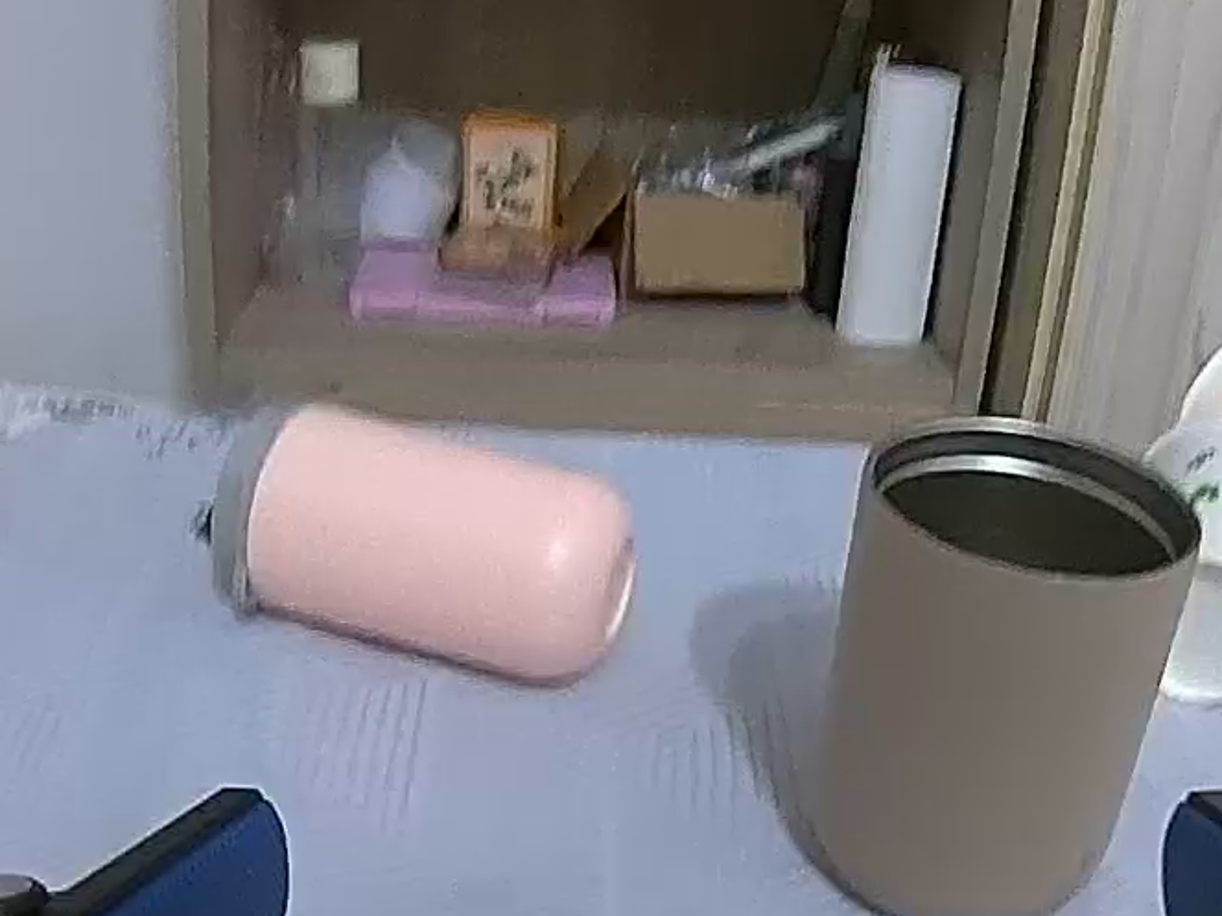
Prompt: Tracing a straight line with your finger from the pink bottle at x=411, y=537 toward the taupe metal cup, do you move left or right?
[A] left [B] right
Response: [B] right

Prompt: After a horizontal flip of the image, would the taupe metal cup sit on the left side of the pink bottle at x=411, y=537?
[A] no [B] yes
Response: [B] yes

